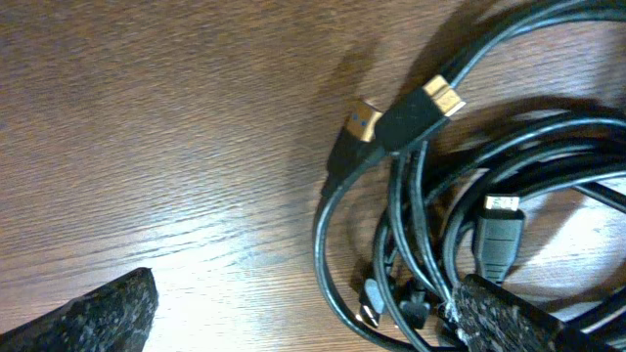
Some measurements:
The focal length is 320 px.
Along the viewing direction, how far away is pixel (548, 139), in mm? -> Roughly 121 mm from the viewpoint.
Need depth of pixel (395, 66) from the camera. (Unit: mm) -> 119 mm, roughly.
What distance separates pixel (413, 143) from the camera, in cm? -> Maybe 10.7 cm.
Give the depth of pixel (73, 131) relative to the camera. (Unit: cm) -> 14.5 cm or so.
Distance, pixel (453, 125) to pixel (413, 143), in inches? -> approx 1.2 in
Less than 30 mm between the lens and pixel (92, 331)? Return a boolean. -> false
